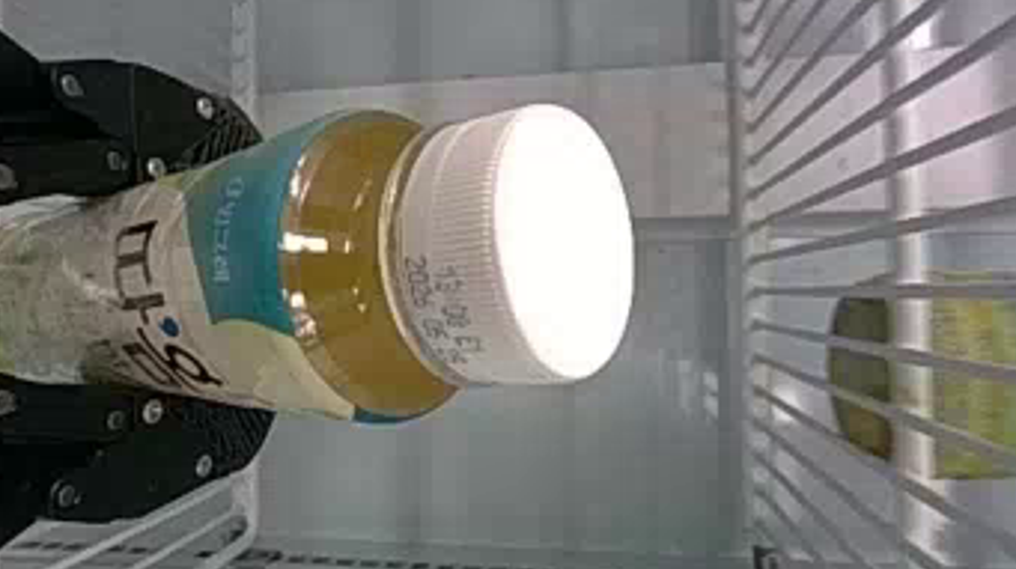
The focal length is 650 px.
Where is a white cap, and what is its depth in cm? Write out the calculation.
Location: (513, 245)
Edges: (512, 111), (512, 382)
Size in pixels = 382 - 111 = 271 px
Physical size: about 3.7 cm
Distance from the camera = focal length * physical size / size in pixels = 650 * 3.7 / 271 = 8.9 cm
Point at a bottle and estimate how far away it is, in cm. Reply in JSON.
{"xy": [356, 272], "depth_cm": 9.4}
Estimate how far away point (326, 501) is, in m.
0.38
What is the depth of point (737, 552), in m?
0.34
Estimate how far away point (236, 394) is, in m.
0.12
